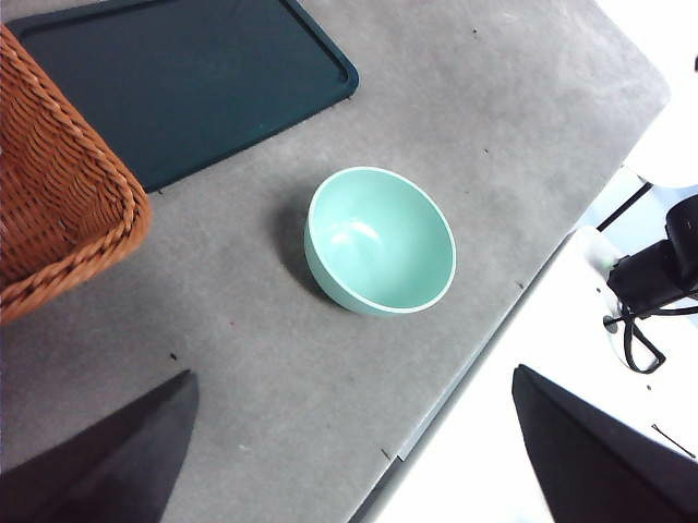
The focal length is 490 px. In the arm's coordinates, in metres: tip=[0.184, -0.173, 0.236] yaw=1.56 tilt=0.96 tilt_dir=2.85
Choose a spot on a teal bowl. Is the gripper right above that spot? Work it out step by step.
Teal bowl: pixel (378, 239)
Spot straight below the gripper: (226, 490)
Gap right in the image ≈ 0.100 m
Gap up in the image ≈ 0.198 m
Image right, in the arm's axes = (cos(yaw), sin(yaw)) = (cos(1.56), sin(1.56)) = (0.011, 1.000)
Image up, in the arm's axes = (-sin(yaw), cos(yaw)) = (-1.000, 0.011)
Move = gap right × image right + gap up × image up = 0.100 × (0.011, 1.000) + 0.198 × (-1.000, 0.011) = (-0.197, 0.102) m
Goal = tip + move = (0.184, -0.173) + (-0.197, 0.102) = (-0.013, -0.071) m
Distance to move = √((-0.197)² + 0.102²) = 0.222 m
Lined up (within 0.02 m)? 0.222 ≥ 0.02, so no
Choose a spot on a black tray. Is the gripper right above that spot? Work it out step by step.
Black tray: pixel (187, 77)
Spot straight below the gripper: (226, 490)
Gap right in the image ≈ -0.076 m
Gap up in the image ≈ 0.305 m
Image right, in the arm's axes = (cos(yaw), sin(yaw)) = (cos(1.56), sin(1.56)) = (0.011, 1.000)
Image up, in the arm's axes = (-sin(yaw), cos(yaw)) = (-1.000, 0.011)
Move = gap right × image right + gap up × image up = -0.076 × (0.011, 1.000) + 0.305 × (-1.000, 0.011) = (-0.306, -0.073) m
Goal = tip + move = (0.184, -0.173) + (-0.306, -0.073) = (-0.122, -0.246) m
Distance to move = √((-0.306)² + (-0.073)²) = 0.315 m
Lined up (within 0.02 m)? 0.315 ≥ 0.02, so no
